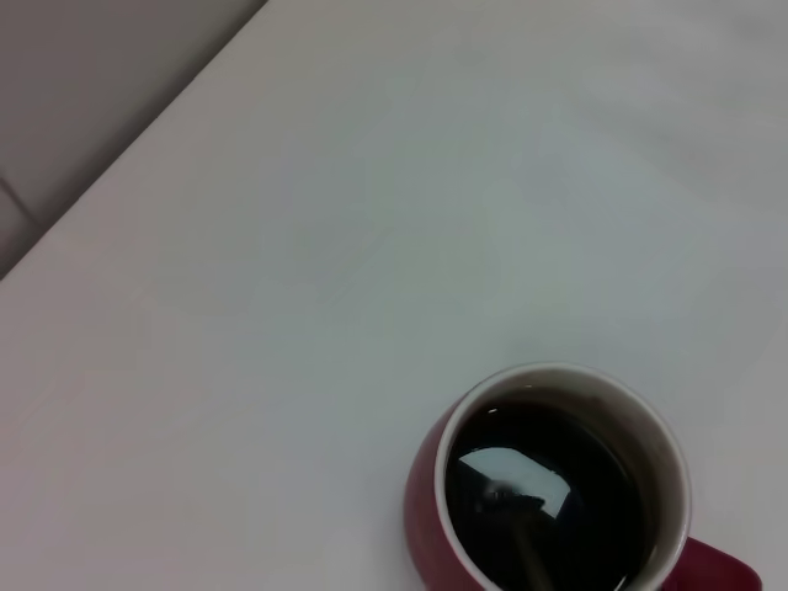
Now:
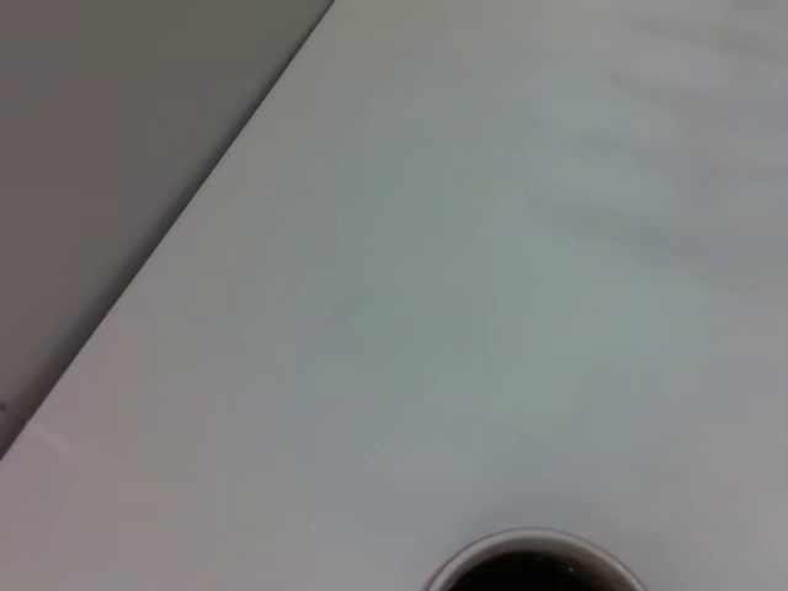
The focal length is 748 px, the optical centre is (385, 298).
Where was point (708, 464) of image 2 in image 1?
[719, 355]
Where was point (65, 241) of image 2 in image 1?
[111, 46]
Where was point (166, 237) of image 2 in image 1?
[206, 68]
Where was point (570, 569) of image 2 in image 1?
[589, 415]
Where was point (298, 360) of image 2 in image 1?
[330, 207]
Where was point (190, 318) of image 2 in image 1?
[224, 151]
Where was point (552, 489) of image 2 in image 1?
[566, 359]
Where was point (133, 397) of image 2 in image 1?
[161, 219]
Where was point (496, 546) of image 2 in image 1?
[530, 375]
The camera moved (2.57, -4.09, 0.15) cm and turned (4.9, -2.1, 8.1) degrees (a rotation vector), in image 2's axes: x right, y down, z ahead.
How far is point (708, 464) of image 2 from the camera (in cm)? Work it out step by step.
Same point in image 1: (719, 355)
Lens distortion: small
Without the rotation = (719, 355) rotated by (-4.9, 2.1, -8.1) degrees = (765, 370)
Shift in y = 370 - 464 = -94 px
Pixels from centre = 370 - 298 = 72 px
Depth = (focal length * move down - pixels from centre * move ahead) / shift = (748 * (-4.09) - 72 * 0.15) / (-94) = (-3059.32 - 10.8) / (-94) = -3070.12 / (-94) = 32.7 cm
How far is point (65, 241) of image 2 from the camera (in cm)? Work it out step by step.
Same point in image 1: (111, 46)
Lens distortion: small
Without the rotation = (111, 46) rotated by (-4.9, 2.1, -8.1) degrees = (120, 155)
Shift in y = 155 - 241 = -86 px
Pixels from centre = 155 - 298 = -143 px
Depth = (focal length * move down - pixels from centre * move ahead) / shift = (748 * (-4.09) - (-143) * 0.15) / (-86) = (-3059.32 - (-21.45)) / (-86) = -3037.87 / (-86) = 35.3 cm
